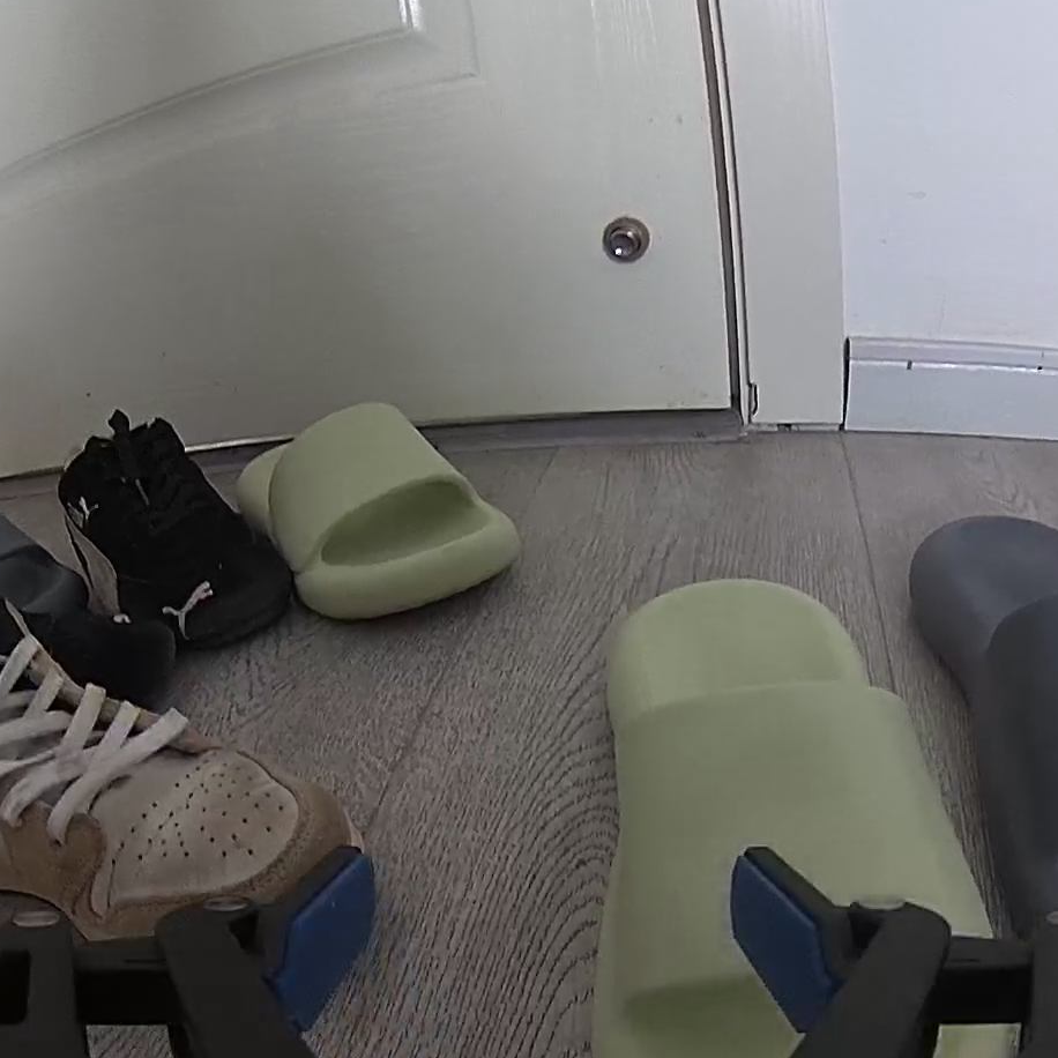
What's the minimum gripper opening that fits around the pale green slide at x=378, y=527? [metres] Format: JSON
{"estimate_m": 0.097}

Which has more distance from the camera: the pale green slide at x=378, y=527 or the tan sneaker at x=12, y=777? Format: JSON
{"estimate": "pale green slide"}

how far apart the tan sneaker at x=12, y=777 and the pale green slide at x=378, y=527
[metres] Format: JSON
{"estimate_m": 0.232}

